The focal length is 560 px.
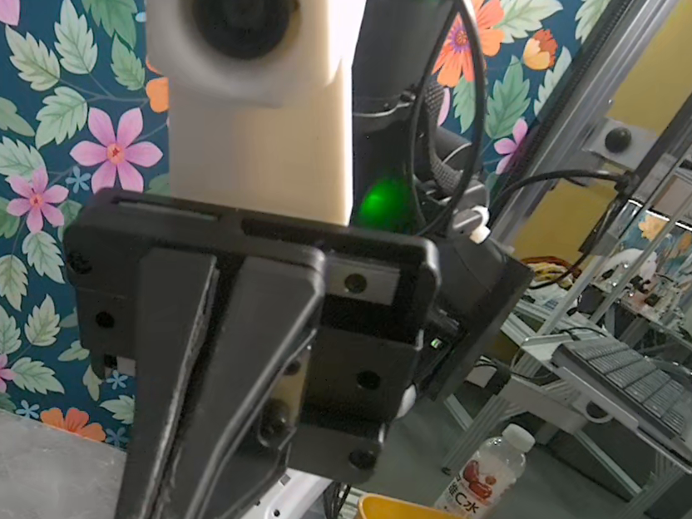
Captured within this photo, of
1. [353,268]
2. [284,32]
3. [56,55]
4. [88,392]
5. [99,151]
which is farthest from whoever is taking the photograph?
[88,392]

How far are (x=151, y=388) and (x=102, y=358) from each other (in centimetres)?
6.9

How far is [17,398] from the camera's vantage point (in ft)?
2.23

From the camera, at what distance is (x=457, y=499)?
934 millimetres

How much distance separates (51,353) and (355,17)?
676 millimetres

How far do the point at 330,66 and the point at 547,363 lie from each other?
1.987ft

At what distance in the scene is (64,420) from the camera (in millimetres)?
711

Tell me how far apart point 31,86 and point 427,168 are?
50.6 cm

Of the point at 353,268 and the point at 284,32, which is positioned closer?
the point at 284,32

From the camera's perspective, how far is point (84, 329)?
0.553 feet

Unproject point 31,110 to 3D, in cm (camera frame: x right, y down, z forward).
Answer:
(-35.0, -16.2, 58.4)

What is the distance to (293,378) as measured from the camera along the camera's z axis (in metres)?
0.16

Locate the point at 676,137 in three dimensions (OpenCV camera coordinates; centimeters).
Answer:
(27.4, -9.2, 62.9)

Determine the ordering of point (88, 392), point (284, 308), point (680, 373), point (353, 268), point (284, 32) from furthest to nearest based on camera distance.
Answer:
point (680, 373) > point (88, 392) > point (353, 268) > point (284, 308) > point (284, 32)

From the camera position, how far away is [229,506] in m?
0.13

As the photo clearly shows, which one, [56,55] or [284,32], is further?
[56,55]

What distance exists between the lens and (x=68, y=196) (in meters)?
0.62

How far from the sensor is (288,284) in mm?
146

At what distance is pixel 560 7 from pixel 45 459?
0.74m

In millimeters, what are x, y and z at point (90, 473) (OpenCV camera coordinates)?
(-309, 245, 610)

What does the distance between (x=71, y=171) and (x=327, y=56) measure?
0.59m

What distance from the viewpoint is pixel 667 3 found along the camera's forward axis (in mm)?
734
